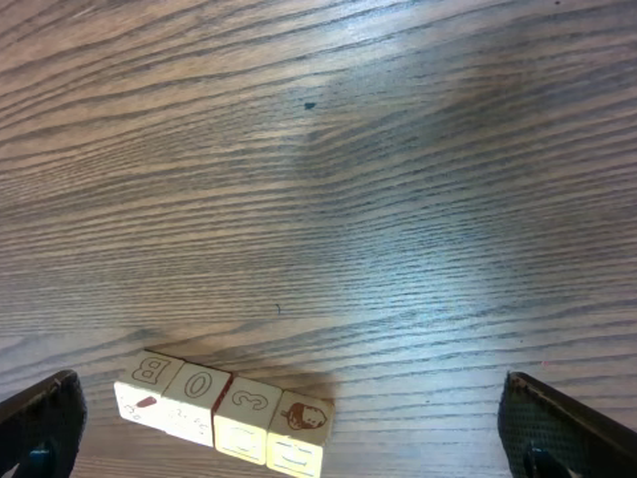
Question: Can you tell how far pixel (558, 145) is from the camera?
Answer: It's roughly 6 in from the lens.

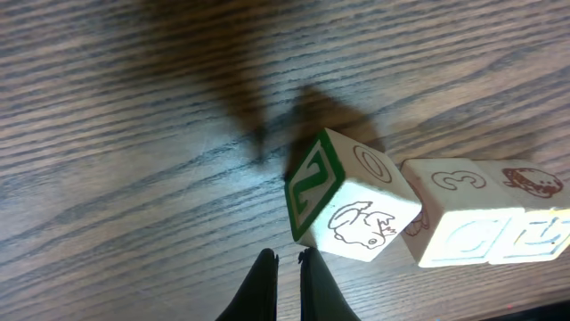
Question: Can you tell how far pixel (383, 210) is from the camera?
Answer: It's roughly 3 in from the lens.

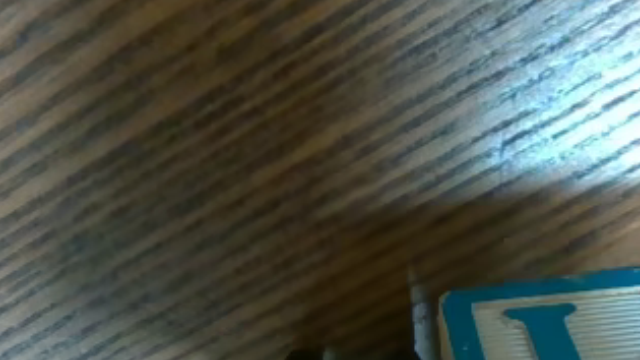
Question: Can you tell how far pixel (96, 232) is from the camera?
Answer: It's roughly 3 in from the lens.

